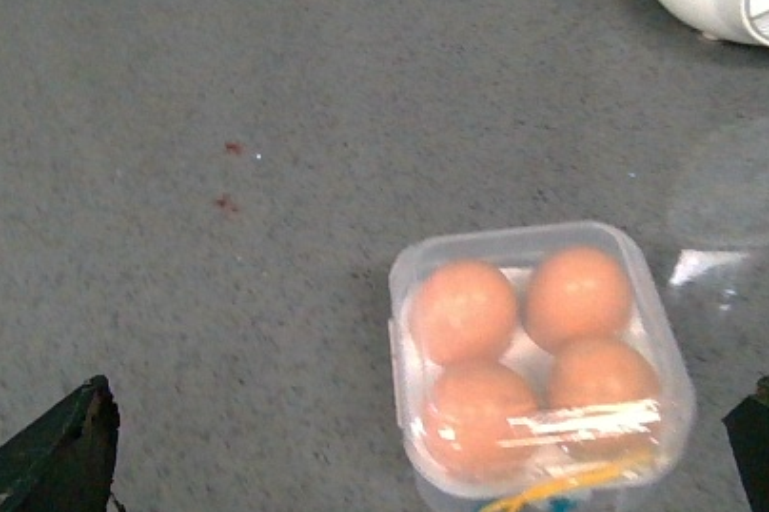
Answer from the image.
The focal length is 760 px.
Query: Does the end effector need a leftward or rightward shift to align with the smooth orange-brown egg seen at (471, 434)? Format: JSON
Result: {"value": "right"}
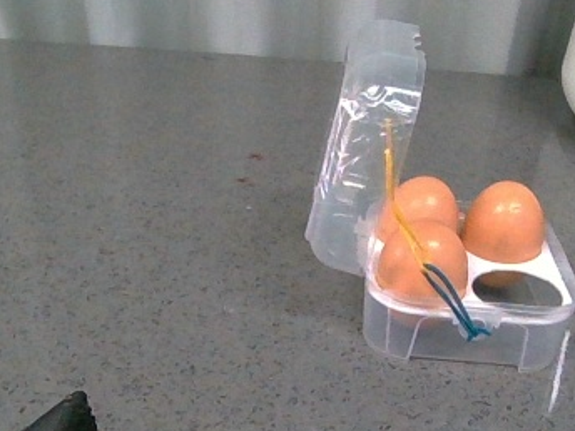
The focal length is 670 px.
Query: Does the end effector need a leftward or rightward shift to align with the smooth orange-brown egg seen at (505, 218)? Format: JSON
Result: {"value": "right"}
